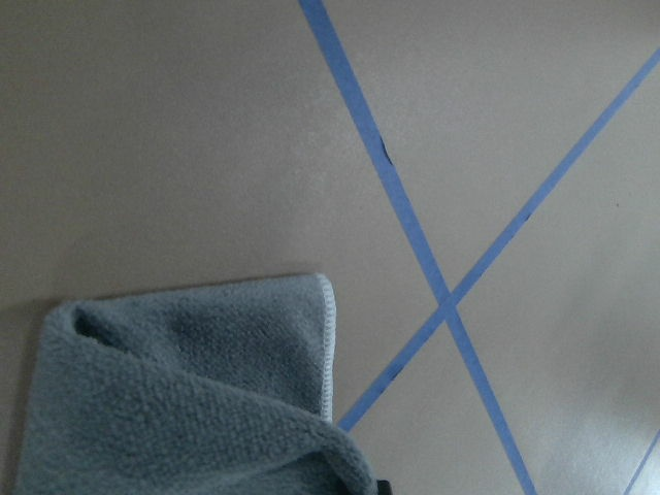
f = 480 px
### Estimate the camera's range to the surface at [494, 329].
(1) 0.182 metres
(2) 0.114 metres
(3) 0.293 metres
(3) 0.293 metres

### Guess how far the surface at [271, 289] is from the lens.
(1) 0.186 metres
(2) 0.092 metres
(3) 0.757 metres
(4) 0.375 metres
(1) 0.186 metres

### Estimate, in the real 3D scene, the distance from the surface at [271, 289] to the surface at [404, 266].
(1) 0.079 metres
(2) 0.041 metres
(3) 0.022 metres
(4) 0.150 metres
(1) 0.079 metres

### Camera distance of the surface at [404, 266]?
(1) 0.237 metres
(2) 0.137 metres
(1) 0.237 metres

